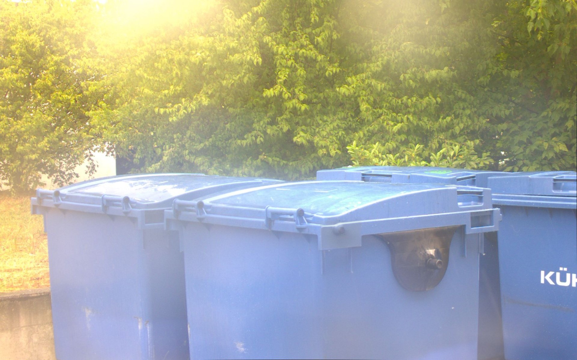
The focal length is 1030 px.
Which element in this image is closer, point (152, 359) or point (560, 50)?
point (152, 359)

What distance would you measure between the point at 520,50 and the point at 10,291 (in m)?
6.25

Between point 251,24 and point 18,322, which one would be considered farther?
point 251,24

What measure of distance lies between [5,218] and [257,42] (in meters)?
4.49

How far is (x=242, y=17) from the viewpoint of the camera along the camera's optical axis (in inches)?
399

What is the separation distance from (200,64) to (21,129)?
17.7ft

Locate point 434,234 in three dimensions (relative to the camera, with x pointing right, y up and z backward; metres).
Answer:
(0.60, -0.23, -4.16)

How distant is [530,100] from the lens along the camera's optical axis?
12.4 m

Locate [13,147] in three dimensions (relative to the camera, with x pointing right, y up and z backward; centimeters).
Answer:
(-375, 39, -1417)

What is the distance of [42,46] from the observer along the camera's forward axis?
1419 centimetres

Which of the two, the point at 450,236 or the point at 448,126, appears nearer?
the point at 450,236

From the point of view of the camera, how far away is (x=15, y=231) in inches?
409

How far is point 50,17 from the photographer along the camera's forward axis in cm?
1446

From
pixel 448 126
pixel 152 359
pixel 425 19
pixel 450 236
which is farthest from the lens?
pixel 425 19

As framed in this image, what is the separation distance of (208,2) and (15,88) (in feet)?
16.3

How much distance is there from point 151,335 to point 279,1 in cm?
517

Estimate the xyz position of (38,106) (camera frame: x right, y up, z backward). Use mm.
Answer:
(-3535, 986, -14635)

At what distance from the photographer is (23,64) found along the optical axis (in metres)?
14.4

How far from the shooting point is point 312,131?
980 cm

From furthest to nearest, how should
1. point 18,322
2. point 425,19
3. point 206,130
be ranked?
1. point 206,130
2. point 425,19
3. point 18,322

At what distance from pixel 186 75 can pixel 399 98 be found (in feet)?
6.68

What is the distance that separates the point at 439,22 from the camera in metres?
10.3

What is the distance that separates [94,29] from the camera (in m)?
14.5
